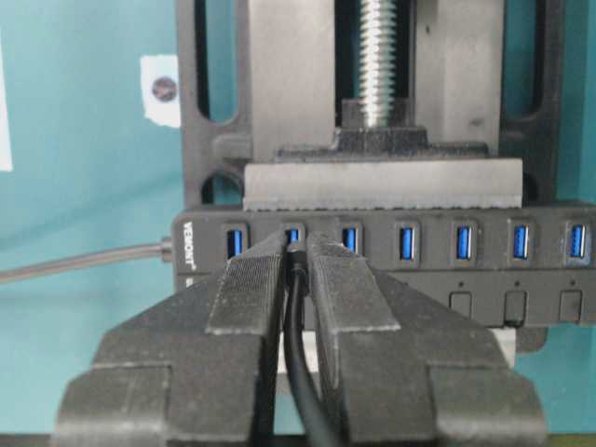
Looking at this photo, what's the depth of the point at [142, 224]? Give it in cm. 27.6 centimeters.
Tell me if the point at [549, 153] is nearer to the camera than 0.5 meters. Yep.
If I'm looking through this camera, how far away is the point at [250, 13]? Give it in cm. 23.2 centimeters.
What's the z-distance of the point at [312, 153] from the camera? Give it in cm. 22.1 centimeters.
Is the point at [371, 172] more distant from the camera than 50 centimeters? Nope.
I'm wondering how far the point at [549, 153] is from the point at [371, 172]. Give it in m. 0.092 meters.
